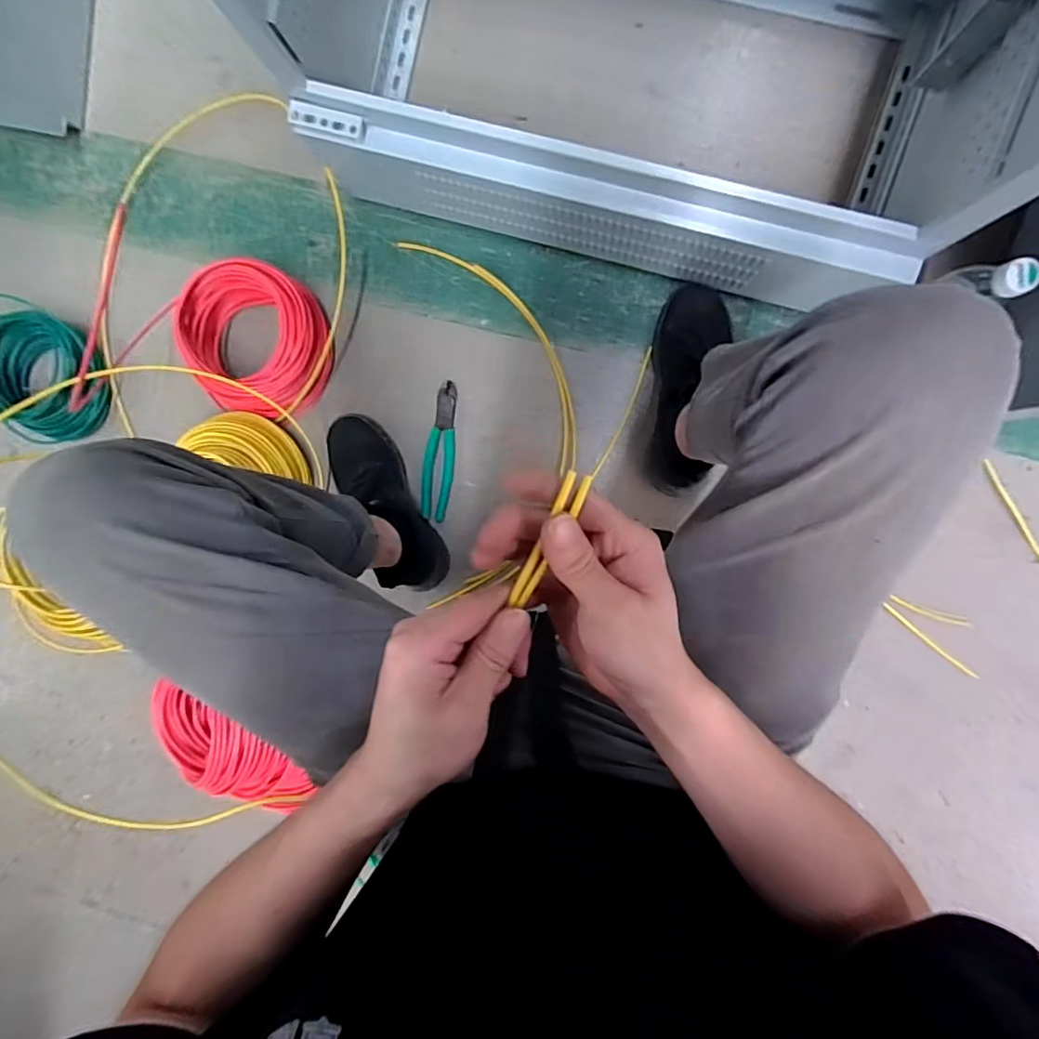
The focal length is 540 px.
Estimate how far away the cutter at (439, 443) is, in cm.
80.0
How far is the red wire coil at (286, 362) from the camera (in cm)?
77.5
